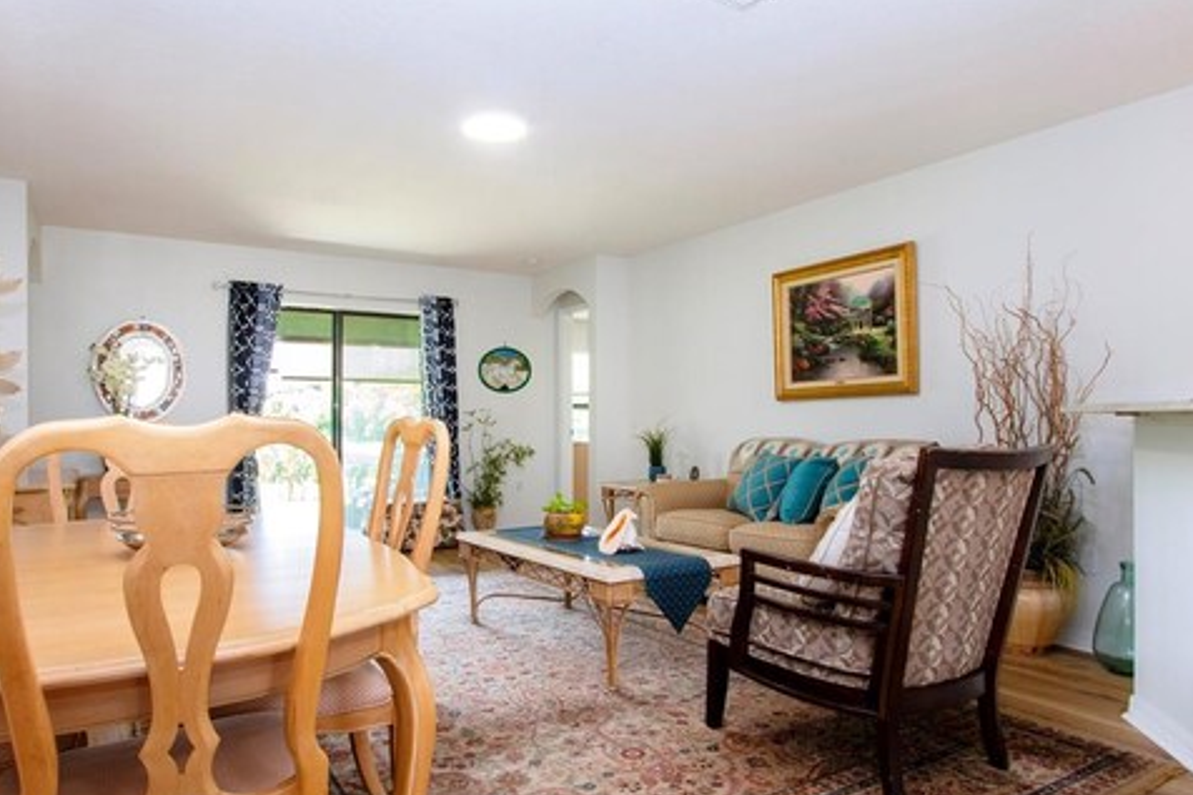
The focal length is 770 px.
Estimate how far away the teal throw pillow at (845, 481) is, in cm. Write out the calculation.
Opposite edges: (859, 457), (822, 511)
Physical size: about 33.7 cm
Size in pixels = sqrt((859 - 822)^2 + (511 - 457)^2) = 65 px
Distance from the camera = focal length * physical size / size in pixels = 770 * 33.7 / 65 = 399.2 cm
